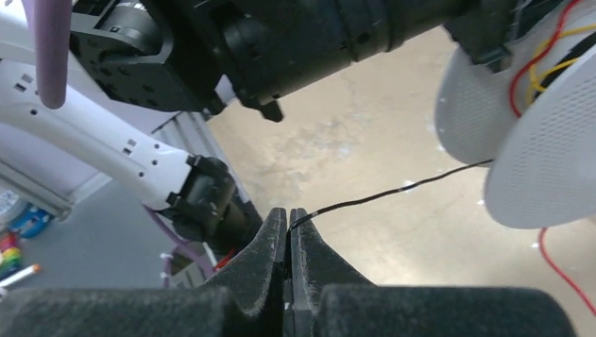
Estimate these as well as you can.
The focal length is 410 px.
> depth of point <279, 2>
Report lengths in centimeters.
15.5
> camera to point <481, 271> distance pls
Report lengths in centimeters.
43.2
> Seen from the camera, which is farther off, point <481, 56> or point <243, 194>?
point <243, 194>
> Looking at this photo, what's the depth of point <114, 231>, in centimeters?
65.0
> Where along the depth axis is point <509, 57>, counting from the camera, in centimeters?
19.4
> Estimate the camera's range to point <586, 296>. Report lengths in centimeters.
38.6
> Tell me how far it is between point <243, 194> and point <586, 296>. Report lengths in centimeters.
42.2
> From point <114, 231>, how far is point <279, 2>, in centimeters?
59.5
